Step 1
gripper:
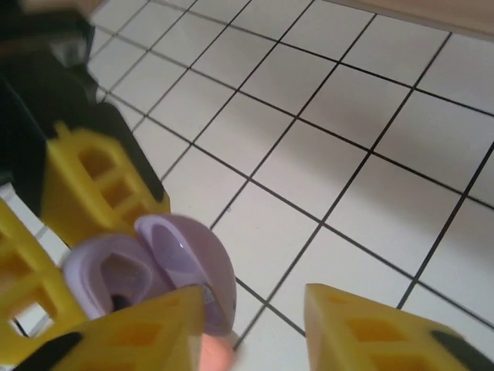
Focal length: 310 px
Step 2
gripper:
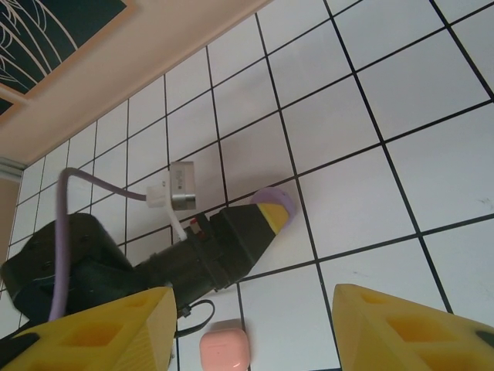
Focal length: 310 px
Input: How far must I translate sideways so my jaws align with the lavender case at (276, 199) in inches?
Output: Right: 1 inch
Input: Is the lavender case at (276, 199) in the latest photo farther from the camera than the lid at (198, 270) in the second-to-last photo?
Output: Yes
